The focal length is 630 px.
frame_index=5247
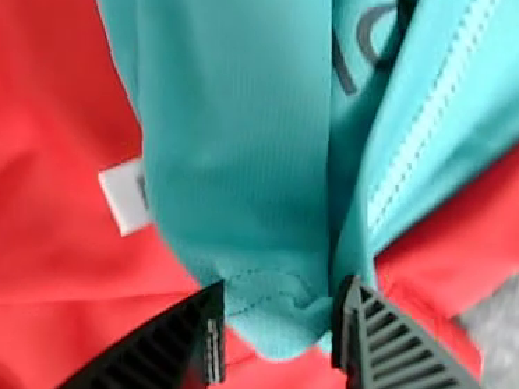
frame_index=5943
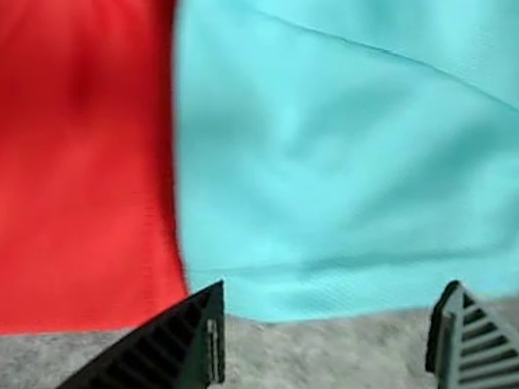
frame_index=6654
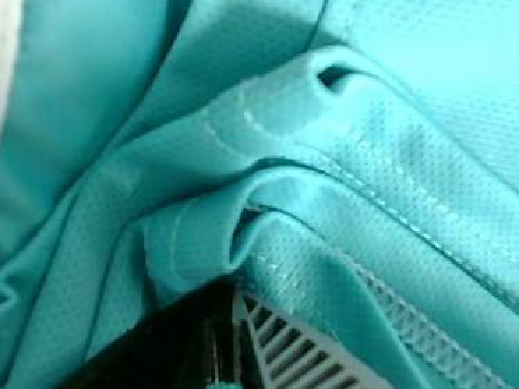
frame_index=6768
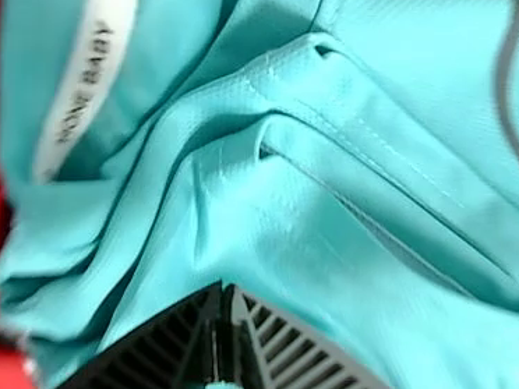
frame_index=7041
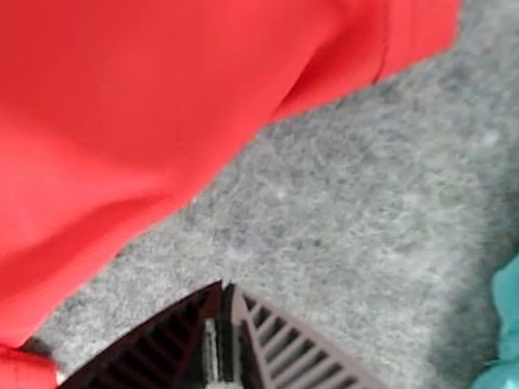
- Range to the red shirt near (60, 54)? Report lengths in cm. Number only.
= 12.9
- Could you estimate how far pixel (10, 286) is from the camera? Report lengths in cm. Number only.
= 14.5
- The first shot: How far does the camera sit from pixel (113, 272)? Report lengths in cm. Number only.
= 15.5
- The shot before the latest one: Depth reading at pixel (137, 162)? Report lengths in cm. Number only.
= 16.6
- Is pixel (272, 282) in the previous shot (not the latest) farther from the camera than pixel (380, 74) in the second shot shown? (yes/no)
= No.
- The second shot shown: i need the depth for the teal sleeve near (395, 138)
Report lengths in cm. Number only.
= 19.3
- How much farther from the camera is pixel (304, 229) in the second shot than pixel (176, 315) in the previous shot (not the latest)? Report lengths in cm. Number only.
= 7.6
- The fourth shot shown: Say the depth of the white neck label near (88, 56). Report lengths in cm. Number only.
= 15.2
